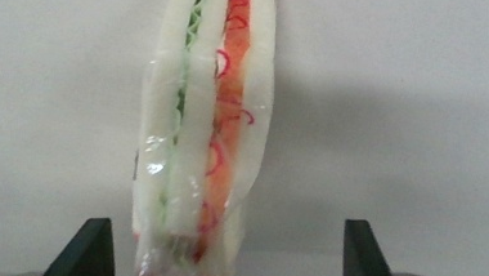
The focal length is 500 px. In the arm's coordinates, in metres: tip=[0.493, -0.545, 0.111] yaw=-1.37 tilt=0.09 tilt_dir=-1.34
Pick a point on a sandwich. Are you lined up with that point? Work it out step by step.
Sandwich: at (205, 114)
Spot straight below the gripper: (229, 199)
Gap right in the picture ≈ -0.009 m
Gap up in the picture ≈ 0.033 m
Picture right, in the arm's axes = (cos(yaw), sin(yaw)) = (cos(-1.37), sin(-1.37)) = (0.199, -0.980)
Picture up, in the arm's axes = (-sin(yaw), cos(yaw)) = (0.980, 0.199)
Move = gap right × picture right + gap up × picture up = -0.009 × (0.199, -0.980) + 0.033 × (0.980, 0.199) = (0.031, 0.015) m
New position = tip + move = (0.493, -0.545) + (0.031, 0.015) = (0.524, -0.530) m
Distance to move = √(0.031² + 0.015²) = 0.034 m
Lined up (within 0.02 m)? 0.034 ≥ 0.02, so no
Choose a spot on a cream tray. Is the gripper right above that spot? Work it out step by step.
Cream tray: at (431, 41)
Spot straight below the gripper: (229, 199)
Gap right in the picture ≈ 0.111 m
Gap up in the picture ≈ 0.052 m
Picture right, in the arm's axes = (cos(yaw), sin(yaw)) = (cos(-1.37), sin(-1.37)) = (0.199, -0.980)
Picture up, in the arm's axes = (-sin(yaw), cos(yaw)) = (0.980, 0.199)
Move = gap right × picture right + gap up × picture up = 0.111 × (0.199, -0.980) + 0.052 × (0.980, 0.199) = (0.073, -0.098) m
New position = tip + move = (0.493, -0.545) + (0.073, -0.098) = (0.566, -0.643) m
Distance to move = √(0.073² + (-0.098)²) = 0.122 m
Lined up (within 0.02 m)? 0.122 ≥ 0.02, so no
